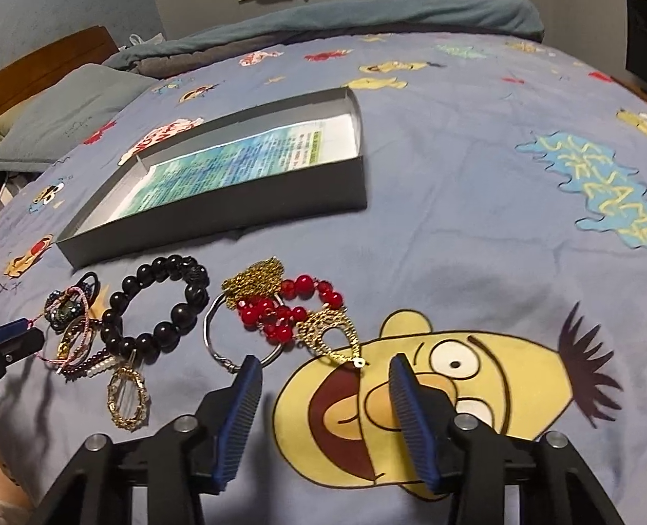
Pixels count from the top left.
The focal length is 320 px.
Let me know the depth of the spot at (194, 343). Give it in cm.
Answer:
15.9 cm
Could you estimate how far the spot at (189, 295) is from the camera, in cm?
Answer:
17.0 cm
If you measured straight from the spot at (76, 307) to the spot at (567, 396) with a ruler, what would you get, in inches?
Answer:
13.2 in
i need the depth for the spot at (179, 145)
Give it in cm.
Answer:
35.6 cm
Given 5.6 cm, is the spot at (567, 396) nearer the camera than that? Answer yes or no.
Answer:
no
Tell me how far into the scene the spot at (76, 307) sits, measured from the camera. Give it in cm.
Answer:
20.5 cm
